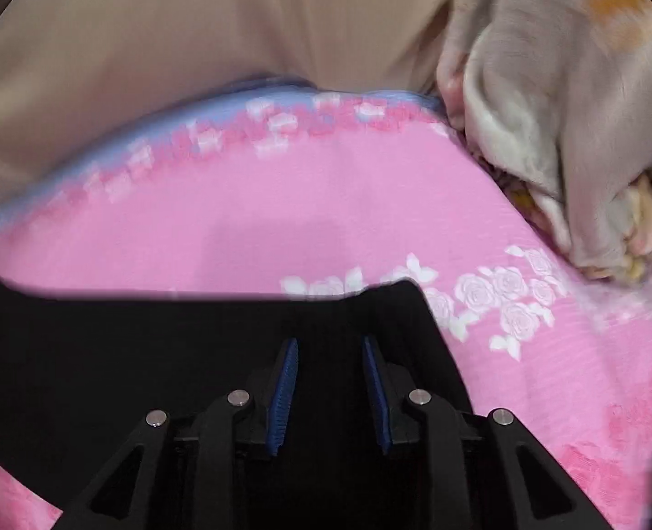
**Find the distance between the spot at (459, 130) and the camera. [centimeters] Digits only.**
24.8

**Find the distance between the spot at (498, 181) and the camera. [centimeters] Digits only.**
19.3

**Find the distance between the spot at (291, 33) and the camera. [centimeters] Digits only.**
26.3

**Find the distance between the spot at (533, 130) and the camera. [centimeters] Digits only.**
17.5

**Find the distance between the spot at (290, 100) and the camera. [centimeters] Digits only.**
33.0

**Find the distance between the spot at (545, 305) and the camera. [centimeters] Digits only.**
11.5

